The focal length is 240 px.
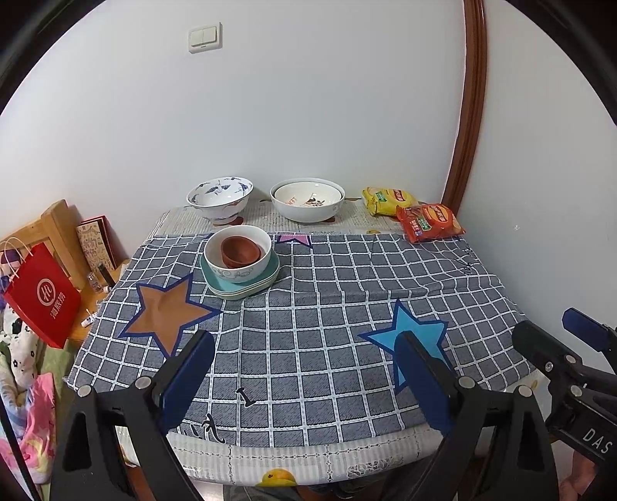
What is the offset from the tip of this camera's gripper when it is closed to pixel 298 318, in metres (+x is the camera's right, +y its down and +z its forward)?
(-0.010, 0.047, 0.256)

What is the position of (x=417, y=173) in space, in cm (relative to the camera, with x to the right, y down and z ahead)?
(38.5, -32.4, 69.7)

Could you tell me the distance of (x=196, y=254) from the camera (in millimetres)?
484

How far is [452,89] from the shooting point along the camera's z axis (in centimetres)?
48.9

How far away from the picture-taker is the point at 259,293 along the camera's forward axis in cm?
41.9

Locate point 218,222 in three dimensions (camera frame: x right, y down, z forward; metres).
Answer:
(-0.229, -0.122, 0.591)

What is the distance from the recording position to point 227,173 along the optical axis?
641mm

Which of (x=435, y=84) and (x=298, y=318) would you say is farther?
(x=435, y=84)

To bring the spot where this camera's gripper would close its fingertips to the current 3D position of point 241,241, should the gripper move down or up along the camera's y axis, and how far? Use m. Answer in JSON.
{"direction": "up", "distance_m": 0.086}

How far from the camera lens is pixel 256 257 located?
42.6 cm

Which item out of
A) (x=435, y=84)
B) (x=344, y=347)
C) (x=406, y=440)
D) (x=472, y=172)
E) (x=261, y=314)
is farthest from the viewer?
(x=472, y=172)

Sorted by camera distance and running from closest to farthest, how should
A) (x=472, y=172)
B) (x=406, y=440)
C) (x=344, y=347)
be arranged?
(x=406, y=440) < (x=344, y=347) < (x=472, y=172)

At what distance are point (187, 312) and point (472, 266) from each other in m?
0.624

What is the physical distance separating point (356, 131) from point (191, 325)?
65.0 centimetres

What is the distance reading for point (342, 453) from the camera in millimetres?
229

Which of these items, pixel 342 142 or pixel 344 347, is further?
pixel 342 142

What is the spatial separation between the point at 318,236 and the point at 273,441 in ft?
1.419

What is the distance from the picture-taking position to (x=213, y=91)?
476 millimetres

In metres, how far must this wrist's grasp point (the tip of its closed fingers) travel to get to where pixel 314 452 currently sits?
0.218

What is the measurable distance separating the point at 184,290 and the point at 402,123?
736 mm

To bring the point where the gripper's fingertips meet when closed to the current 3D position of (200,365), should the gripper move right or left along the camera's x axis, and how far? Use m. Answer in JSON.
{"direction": "left", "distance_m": 0.046}

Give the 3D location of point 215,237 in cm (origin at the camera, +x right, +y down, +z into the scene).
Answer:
(-16.9, -5.7, 42.5)

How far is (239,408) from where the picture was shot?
0.879 ft

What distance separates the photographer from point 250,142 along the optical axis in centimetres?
59.4

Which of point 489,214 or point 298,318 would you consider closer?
point 298,318

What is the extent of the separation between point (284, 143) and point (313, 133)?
0.090 m

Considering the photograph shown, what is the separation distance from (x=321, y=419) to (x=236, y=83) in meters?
0.750
